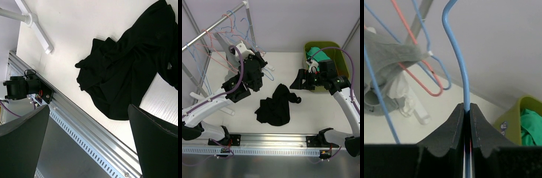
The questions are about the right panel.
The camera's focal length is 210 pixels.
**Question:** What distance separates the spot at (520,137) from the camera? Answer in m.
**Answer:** 0.562 m

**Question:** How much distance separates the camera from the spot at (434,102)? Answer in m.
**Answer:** 0.700 m

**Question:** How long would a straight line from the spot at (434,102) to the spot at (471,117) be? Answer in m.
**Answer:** 0.589 m

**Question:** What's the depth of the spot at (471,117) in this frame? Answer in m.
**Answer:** 0.115 m

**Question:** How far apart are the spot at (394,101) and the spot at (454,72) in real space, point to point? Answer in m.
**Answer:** 0.277 m

